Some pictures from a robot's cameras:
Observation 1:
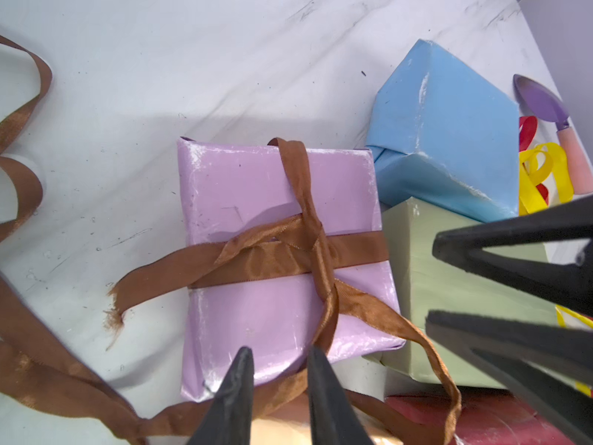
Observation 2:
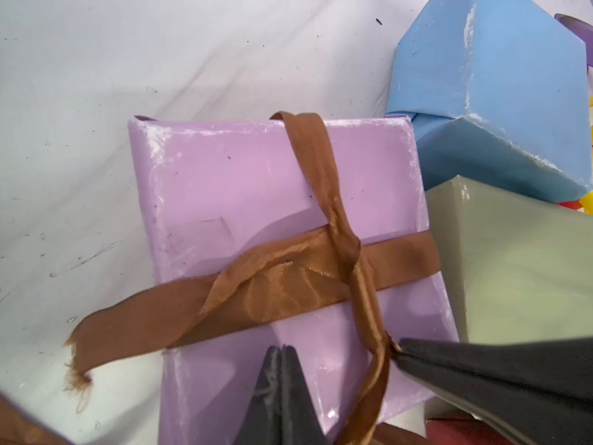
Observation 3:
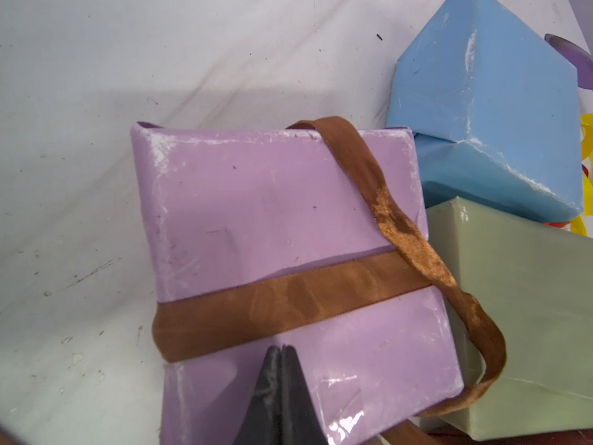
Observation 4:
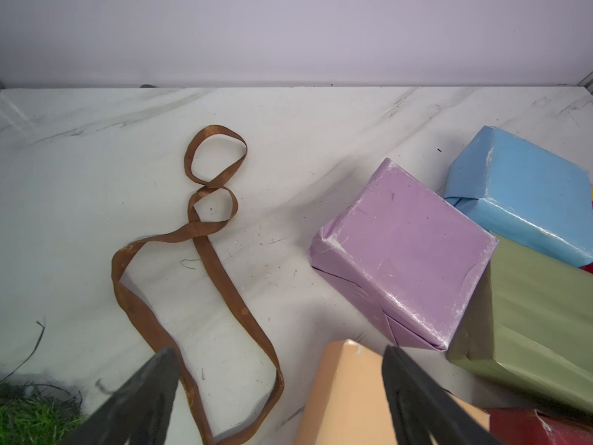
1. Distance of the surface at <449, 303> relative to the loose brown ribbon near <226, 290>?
Estimated: 218 millimetres.
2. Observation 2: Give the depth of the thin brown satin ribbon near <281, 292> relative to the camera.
The thin brown satin ribbon near <281, 292> sits about 98 millimetres away.
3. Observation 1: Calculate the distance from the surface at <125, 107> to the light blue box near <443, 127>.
That's roughly 280 millimetres.
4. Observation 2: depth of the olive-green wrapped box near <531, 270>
I'd say 174 millimetres.
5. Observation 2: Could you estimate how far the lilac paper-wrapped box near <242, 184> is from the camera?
I'd estimate 102 millimetres.
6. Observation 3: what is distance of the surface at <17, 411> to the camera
About 123 millimetres.
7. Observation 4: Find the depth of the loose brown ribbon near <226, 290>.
The depth is 277 millimetres.
